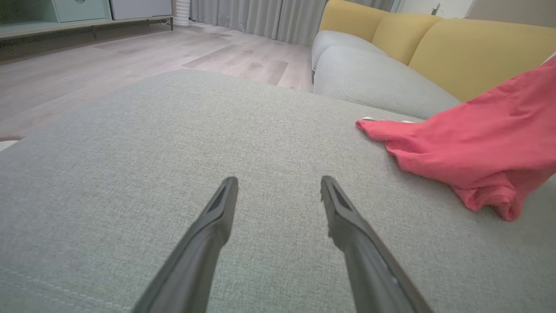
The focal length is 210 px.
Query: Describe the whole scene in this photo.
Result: A gripper with two dark fingers hovers over a grey upholstered surface, with a piece of red cloth lying at the right. Behind it are a sofa with grey seating and yellow back cushions, a light wood-look floor, grey curtains and part of a low cabinet.
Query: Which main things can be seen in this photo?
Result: Gripper fingers, sofa, red cloth, floor, curtains, cabinet
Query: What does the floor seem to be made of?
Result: It looks like light wood or wood-effect planks.
Query: What's the as-the-crow-flies distance from the garment at x=474, y=143 to the point at x=461, y=14? Roughly is fine.
Result: 77 inches
Query: Depth order question: does the garment at x=474, y=143 come after the point at x=124, y=97 going away from the camera? True or false?
Result: false
